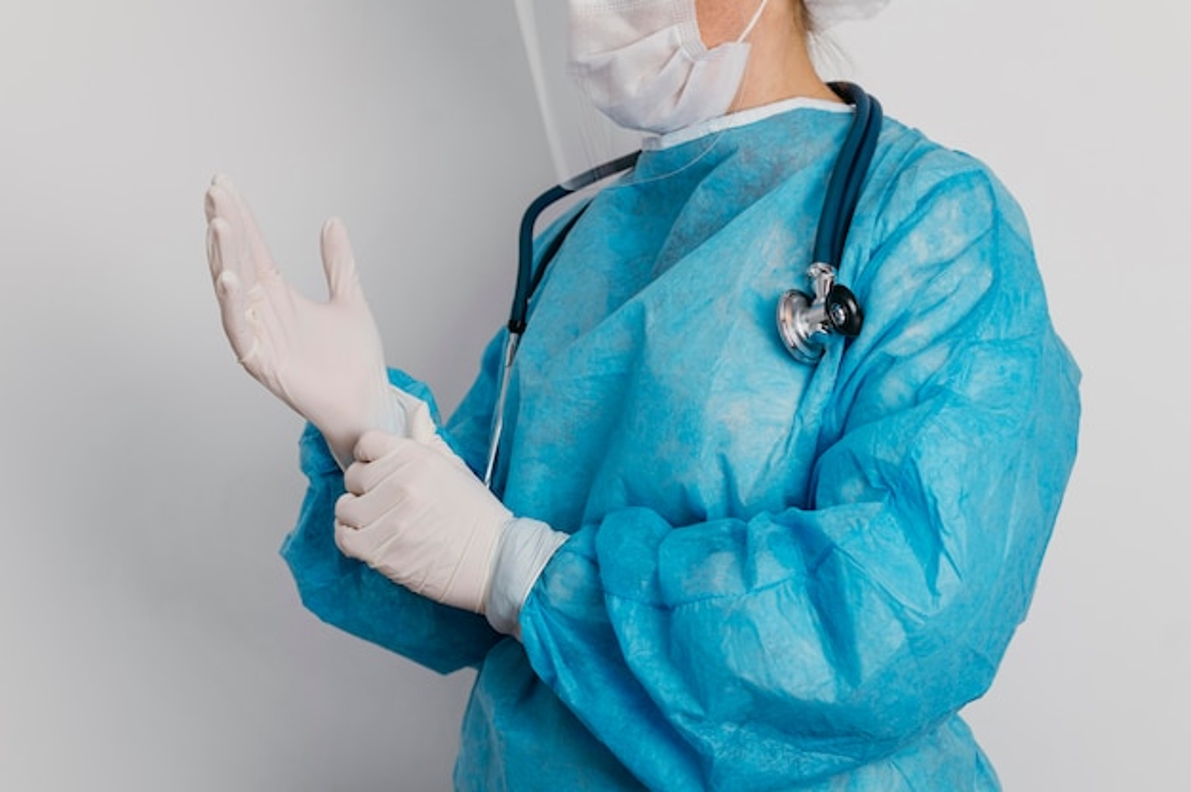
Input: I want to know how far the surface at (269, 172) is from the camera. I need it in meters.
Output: 1.88 metres
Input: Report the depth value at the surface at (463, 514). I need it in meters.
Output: 1.43 metres
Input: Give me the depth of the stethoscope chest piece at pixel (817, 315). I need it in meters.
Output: 1.37 metres
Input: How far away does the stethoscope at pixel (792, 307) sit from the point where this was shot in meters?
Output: 1.39 metres
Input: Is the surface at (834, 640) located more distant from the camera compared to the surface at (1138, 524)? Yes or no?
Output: no
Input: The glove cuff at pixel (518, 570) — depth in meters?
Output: 1.42 metres
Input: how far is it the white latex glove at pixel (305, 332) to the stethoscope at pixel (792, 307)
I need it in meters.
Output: 0.30 metres
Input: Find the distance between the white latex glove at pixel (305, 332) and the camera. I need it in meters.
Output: 1.45 metres
